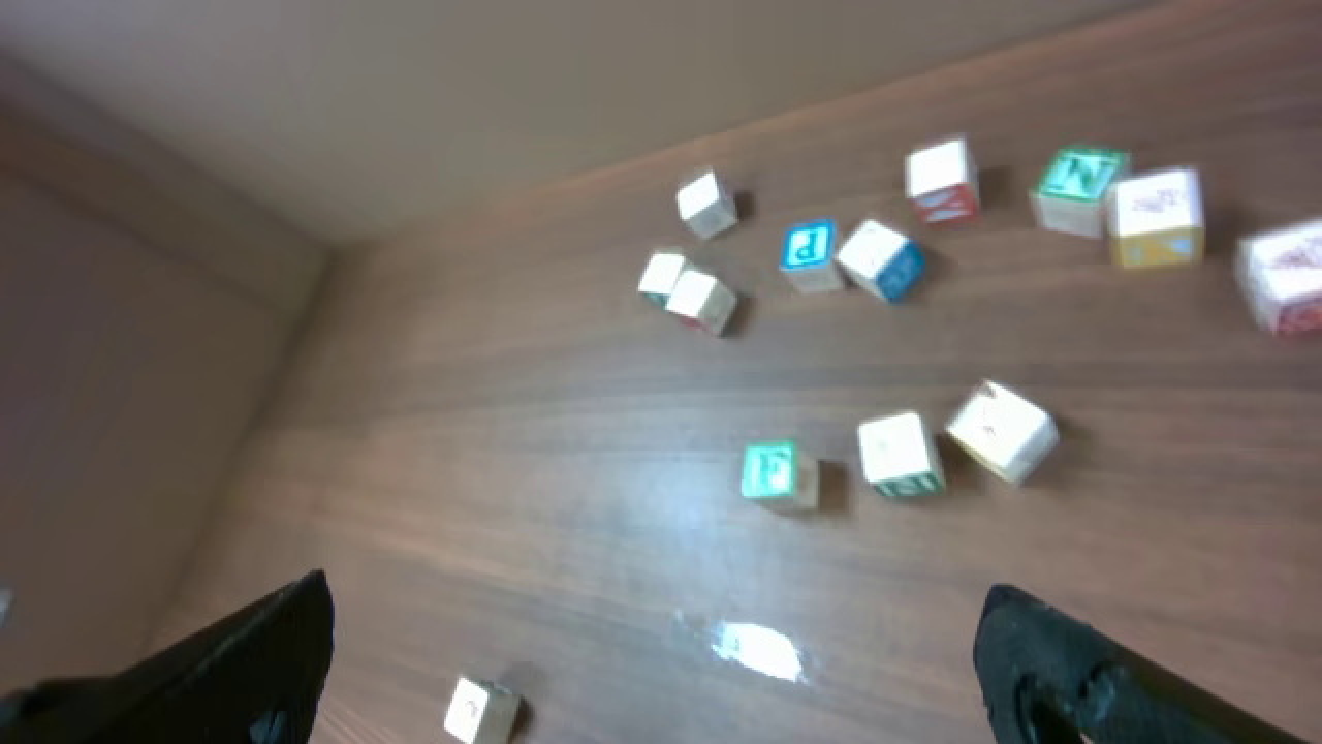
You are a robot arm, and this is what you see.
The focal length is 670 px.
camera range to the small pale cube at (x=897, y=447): 31 cm.
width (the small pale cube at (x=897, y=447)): 3 cm.
